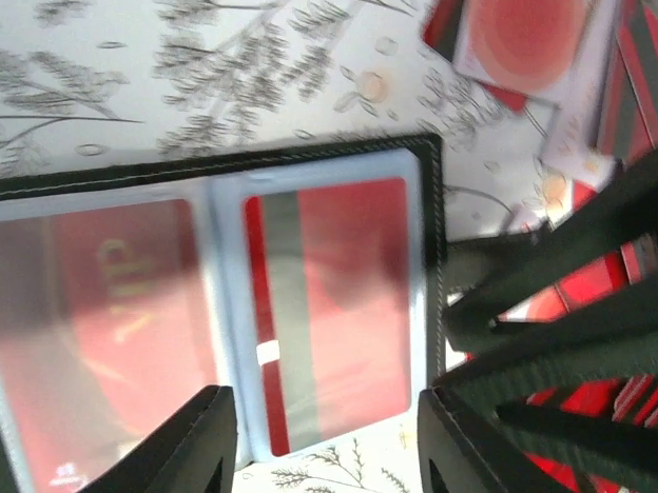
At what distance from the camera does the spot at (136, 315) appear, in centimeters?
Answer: Maybe 12.4 centimeters.
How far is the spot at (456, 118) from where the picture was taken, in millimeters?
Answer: Looks like 163 millimeters.
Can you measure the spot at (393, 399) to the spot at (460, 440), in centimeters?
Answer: About 9.8 centimeters, straight-line.
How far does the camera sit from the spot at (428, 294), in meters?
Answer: 0.167 meters.
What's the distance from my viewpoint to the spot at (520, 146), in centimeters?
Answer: 17.8 centimeters.
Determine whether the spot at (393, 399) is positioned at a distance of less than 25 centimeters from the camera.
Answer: Yes.
